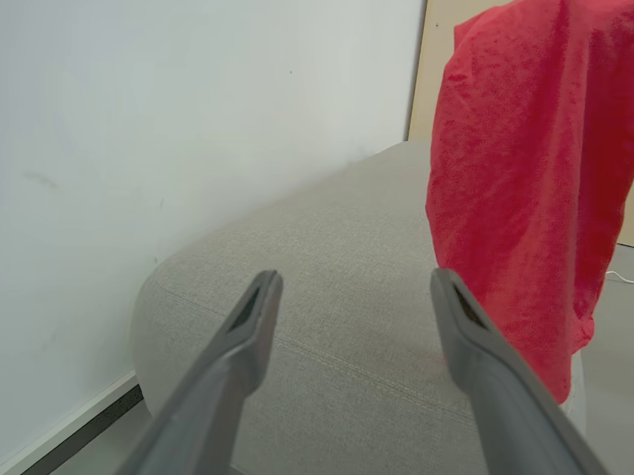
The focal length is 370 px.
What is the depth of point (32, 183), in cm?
43.6
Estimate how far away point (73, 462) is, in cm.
56.3
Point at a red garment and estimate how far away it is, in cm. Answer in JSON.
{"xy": [558, 67], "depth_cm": 20.8}
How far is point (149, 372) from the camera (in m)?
0.485
